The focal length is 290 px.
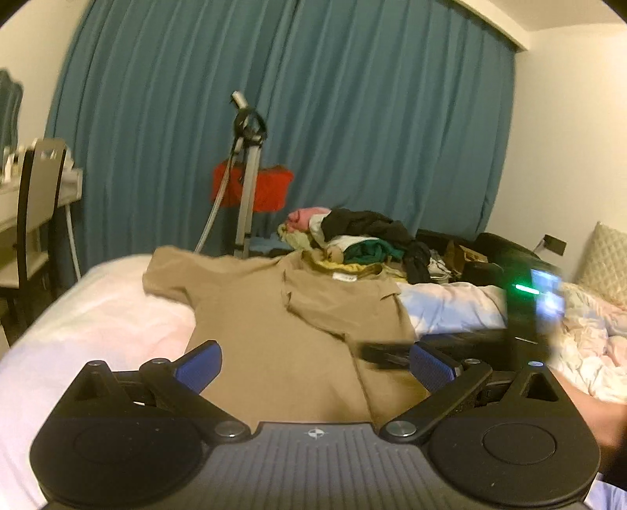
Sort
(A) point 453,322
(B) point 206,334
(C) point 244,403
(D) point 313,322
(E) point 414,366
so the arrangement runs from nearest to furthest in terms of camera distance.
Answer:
1. (E) point 414,366
2. (C) point 244,403
3. (B) point 206,334
4. (D) point 313,322
5. (A) point 453,322

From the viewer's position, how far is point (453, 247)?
1591 mm

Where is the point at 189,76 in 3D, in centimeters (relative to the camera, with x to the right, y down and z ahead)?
(-71.5, -108.7, 123.6)

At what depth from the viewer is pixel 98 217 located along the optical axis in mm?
1373

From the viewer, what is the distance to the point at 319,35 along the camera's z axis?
1.262m

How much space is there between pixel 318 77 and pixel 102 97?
1.313 meters

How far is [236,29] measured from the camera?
3.848 ft

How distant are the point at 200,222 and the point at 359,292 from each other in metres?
1.255

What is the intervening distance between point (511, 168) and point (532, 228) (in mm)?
504

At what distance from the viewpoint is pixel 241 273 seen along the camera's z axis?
1.794 ft

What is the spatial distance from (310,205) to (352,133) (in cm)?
49.7

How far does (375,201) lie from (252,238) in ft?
2.565

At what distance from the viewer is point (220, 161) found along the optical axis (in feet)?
4.762

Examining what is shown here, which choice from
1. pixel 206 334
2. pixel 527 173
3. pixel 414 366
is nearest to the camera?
pixel 414 366

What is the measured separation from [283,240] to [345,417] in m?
1.206

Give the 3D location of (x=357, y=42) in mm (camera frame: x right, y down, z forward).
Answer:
(236, -1358, 1318)

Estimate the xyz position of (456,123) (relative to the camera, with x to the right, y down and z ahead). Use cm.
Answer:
(93.7, -99.8, 161.3)

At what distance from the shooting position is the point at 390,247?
4.458 ft

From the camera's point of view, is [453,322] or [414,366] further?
[453,322]

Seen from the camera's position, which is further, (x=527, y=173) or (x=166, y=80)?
(x=527, y=173)

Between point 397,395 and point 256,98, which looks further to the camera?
point 256,98

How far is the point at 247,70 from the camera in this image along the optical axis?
4.219ft

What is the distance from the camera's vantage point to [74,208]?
1.292 m
